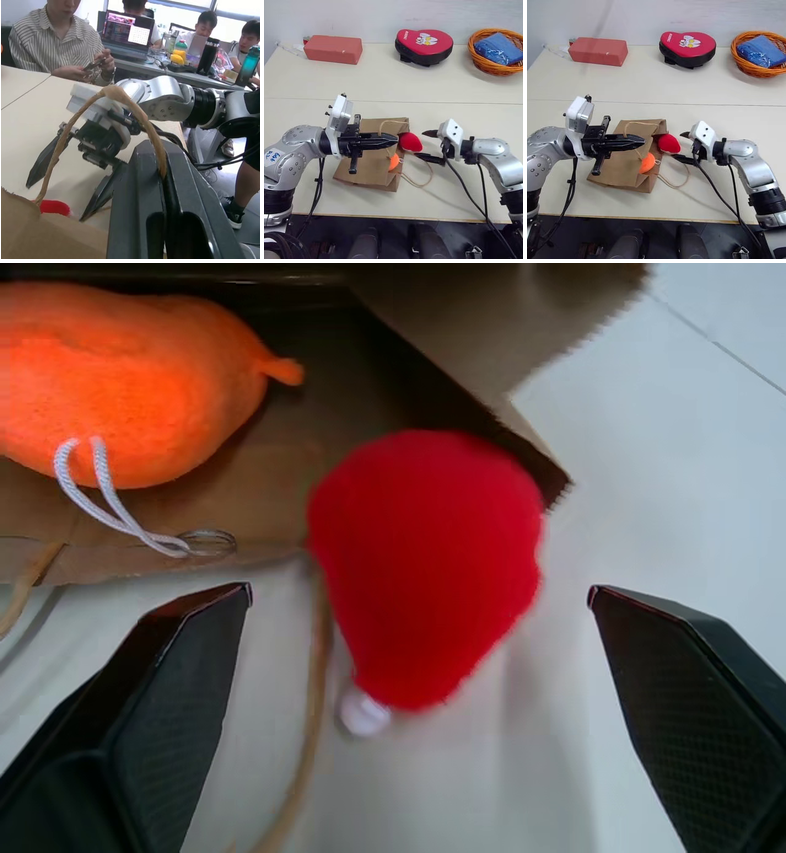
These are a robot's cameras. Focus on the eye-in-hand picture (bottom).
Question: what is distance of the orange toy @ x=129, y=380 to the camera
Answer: 11.8 centimetres

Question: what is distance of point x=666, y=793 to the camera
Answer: 7.4 centimetres

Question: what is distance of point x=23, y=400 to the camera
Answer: 11.1 centimetres

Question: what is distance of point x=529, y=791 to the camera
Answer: 12.2 centimetres

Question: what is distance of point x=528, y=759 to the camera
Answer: 12.6 centimetres

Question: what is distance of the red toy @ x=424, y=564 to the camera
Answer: 10.4 centimetres

